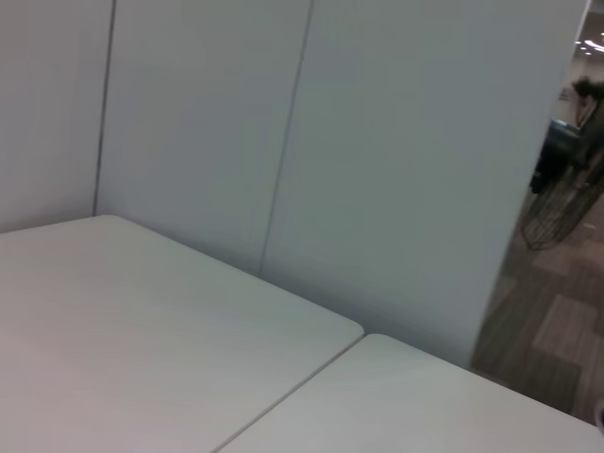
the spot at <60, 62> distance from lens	970 mm
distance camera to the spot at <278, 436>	613 mm
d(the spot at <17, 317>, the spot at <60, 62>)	466 mm
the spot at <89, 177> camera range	1096 mm
